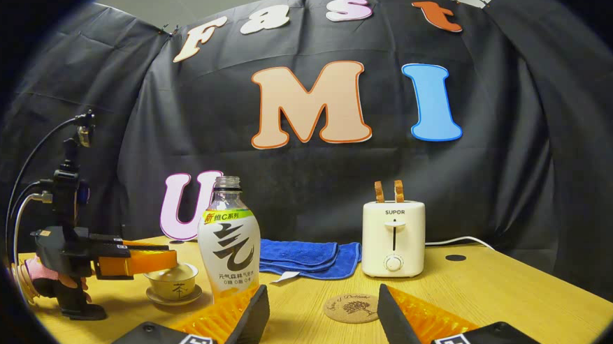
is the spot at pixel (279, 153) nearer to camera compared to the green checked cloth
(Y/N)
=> no green checked cloth in view
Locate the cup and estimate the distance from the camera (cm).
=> (175, 287), 22.4 centimeters
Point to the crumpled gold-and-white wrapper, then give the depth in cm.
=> crumpled gold-and-white wrapper not visible
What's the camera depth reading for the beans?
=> not in view
